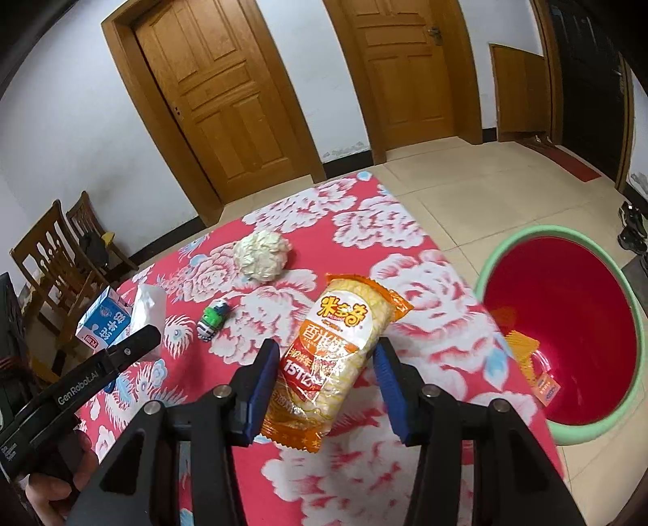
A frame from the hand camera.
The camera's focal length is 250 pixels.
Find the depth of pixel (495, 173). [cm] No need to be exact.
118 cm.

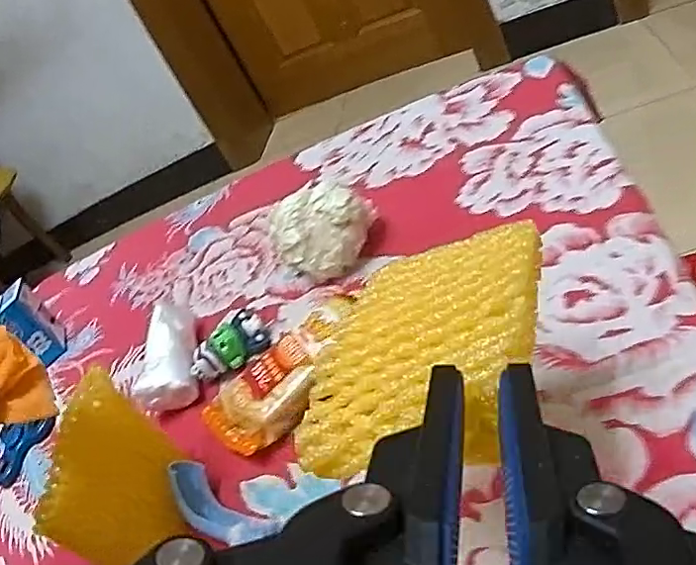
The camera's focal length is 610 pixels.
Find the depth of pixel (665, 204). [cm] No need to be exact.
100 cm.

